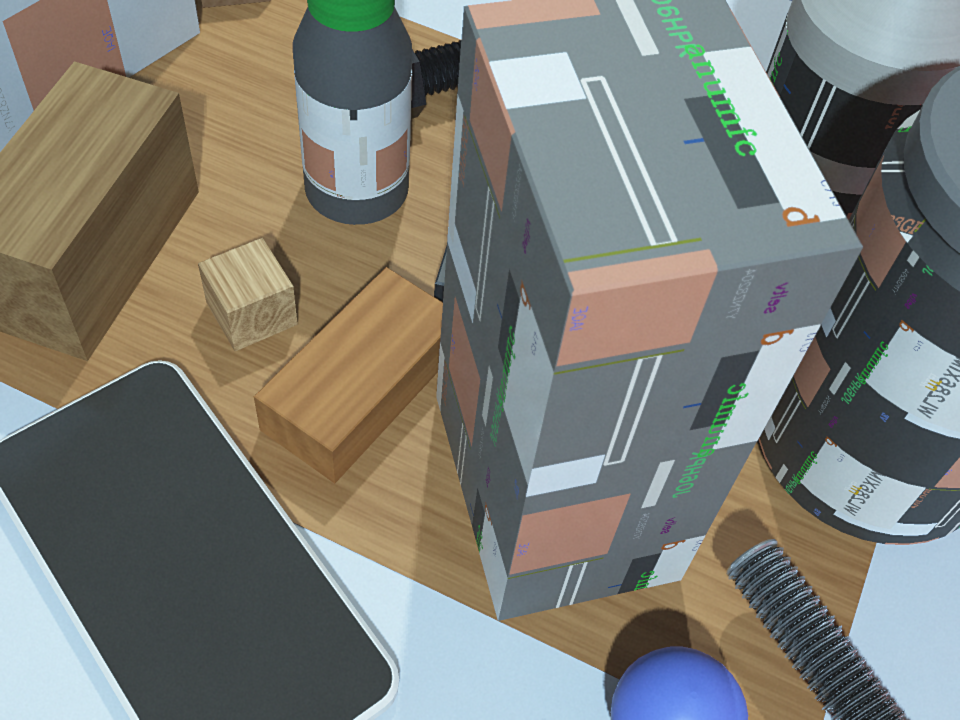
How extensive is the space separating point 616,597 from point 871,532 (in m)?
0.089

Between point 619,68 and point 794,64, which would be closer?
point 619,68

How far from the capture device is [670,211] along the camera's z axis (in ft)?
0.774

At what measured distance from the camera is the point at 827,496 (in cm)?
37.9

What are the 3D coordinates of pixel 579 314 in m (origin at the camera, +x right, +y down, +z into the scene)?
(0.020, -0.009, 0.229)

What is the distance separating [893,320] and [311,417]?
0.606 feet

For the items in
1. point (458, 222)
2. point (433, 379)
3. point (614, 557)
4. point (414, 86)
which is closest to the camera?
point (458, 222)

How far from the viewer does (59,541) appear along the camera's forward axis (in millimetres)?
365

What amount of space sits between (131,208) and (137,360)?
0.180 feet

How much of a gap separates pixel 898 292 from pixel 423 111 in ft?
0.821

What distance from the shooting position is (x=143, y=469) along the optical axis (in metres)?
0.381

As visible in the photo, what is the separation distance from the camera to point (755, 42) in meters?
0.536

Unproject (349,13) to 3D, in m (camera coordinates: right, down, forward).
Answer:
(-0.043, -0.115, 0.378)

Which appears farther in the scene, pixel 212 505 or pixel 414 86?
pixel 414 86

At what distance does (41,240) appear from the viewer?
375 millimetres

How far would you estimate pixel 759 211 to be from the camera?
9.36 inches

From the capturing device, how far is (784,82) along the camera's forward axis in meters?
0.408
